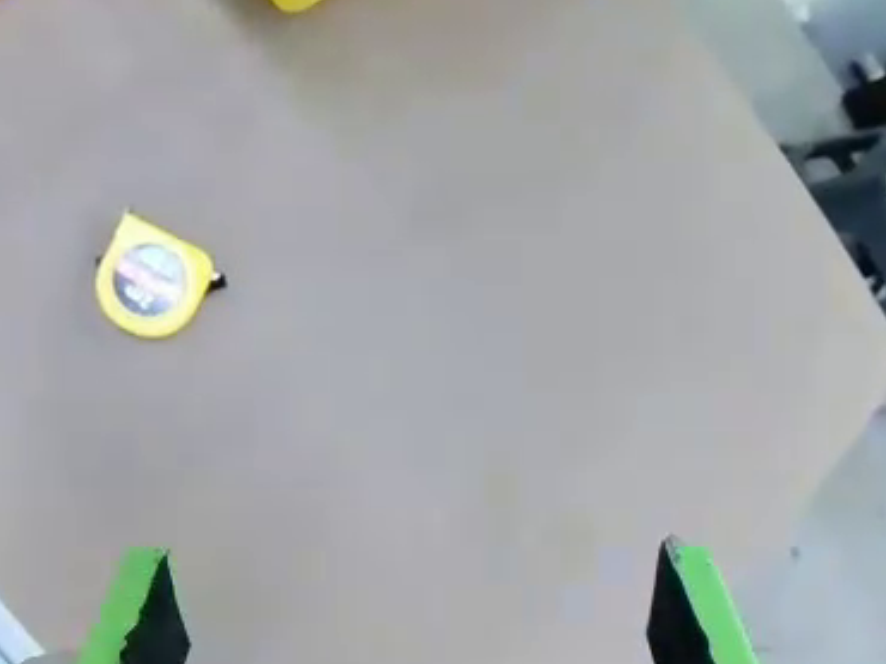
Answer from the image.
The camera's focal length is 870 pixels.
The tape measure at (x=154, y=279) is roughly 5.9cm across.
